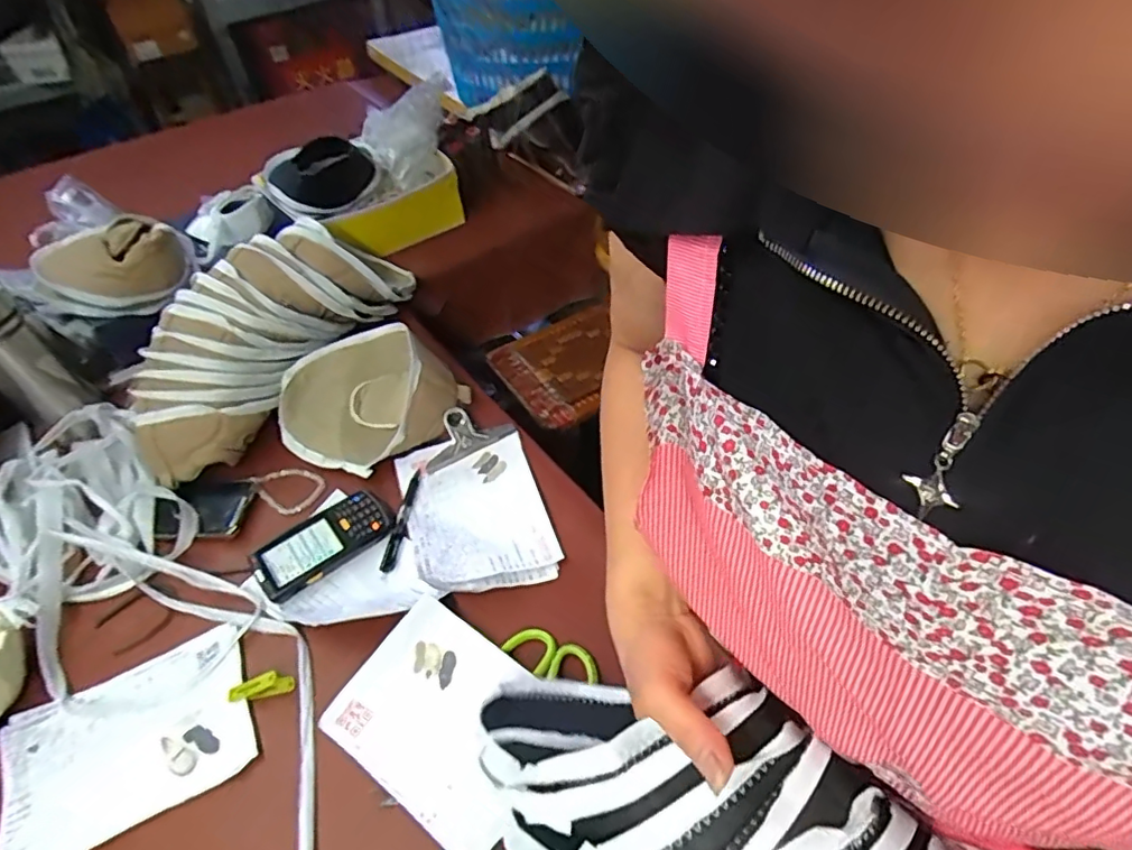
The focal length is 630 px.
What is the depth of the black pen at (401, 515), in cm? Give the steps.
Opposite edges: (420, 470), (386, 573)
Real size parallel to the image plane ≈ 12.5 cm
Size in pixels = √((420 - 386)² + (573 - 470)²) = 108 px
Depth = focal length × real size / size in pixels = 630 × 12.5 / 108 = 72.9 cm
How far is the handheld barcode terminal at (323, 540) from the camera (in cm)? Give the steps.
Opposite edges: (259, 584), (384, 504)
Real size parallel to the image plane ≈ 16.8 cm
Size in pixels = √((384 - 259)² + (584 - 504)²) = 148 px
Depth = focal length × real size / size in pixels = 630 × 16.8 / 148 = 71.5 cm
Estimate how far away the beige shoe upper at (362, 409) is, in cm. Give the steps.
Opposite edges: (283, 445), (442, 361)
Real size parallel to the image plane ≈ 22.9 cm
Size in pixels = √((442 - 283)² + (445 - 361)²) = 180 px
Depth = focal length × real size / size in pixels = 630 × 22.9 / 180 = 80.2 cm
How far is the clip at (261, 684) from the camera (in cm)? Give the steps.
Opposite edges: (228, 693), (295, 679)
Real size parallel to the image plane ≈ 6.5 cm
Size in pixels = √((295 - 228)² + (693 - 679)²) = 68 px
Depth = focal length × real size / size in pixels = 630 × 6.5 / 68 = 60.2 cm
